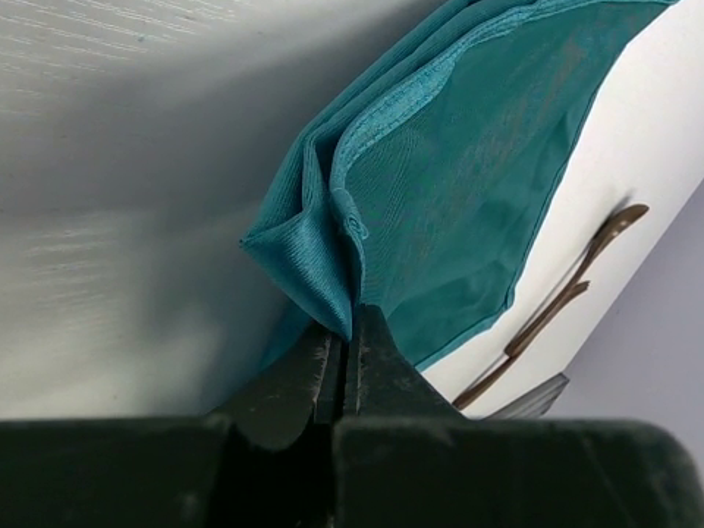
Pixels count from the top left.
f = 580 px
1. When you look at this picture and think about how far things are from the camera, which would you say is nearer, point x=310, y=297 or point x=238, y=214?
point x=310, y=297
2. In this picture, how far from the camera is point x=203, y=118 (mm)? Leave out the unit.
140
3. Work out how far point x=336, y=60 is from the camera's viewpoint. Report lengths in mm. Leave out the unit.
156
